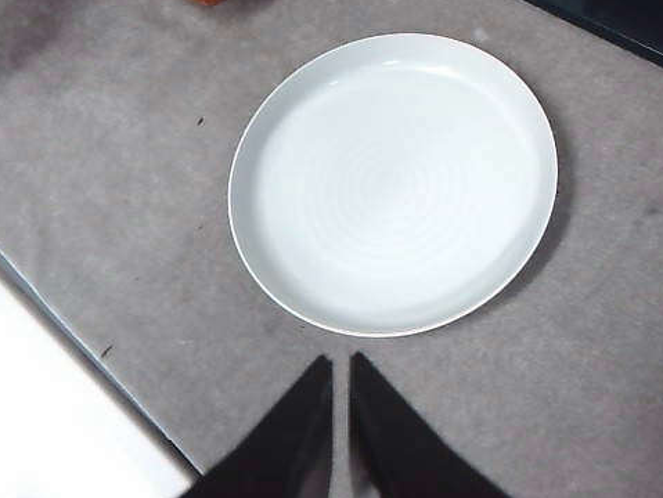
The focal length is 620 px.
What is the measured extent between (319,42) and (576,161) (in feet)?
0.60

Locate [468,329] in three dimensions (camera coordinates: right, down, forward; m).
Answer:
(0.071, 0.042, 0.326)

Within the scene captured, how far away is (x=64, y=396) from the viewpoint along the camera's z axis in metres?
0.38

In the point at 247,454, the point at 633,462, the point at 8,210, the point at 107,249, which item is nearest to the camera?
the point at 247,454

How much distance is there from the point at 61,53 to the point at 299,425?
1.514ft

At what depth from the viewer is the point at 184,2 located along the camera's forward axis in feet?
1.49

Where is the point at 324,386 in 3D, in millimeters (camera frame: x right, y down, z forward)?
(-1, 23, 107)

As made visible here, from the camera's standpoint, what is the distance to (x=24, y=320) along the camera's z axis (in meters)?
0.40

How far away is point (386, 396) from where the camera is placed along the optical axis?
102 mm

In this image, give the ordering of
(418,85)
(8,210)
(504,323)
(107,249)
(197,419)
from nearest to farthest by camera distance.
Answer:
(504,323)
(197,419)
(418,85)
(107,249)
(8,210)

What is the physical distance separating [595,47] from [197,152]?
0.827ft

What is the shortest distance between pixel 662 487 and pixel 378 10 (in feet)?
1.03

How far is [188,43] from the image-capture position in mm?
440

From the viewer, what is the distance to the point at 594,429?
0.971 ft

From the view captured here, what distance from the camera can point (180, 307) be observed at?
37.6 centimetres

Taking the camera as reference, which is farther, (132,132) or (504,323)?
(132,132)

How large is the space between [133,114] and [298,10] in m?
0.14

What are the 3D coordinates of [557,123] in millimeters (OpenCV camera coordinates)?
(127, -71, 348)

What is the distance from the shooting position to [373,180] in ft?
1.20

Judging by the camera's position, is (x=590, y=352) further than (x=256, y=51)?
No

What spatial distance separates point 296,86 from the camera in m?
0.39

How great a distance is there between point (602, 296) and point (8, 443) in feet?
1.13
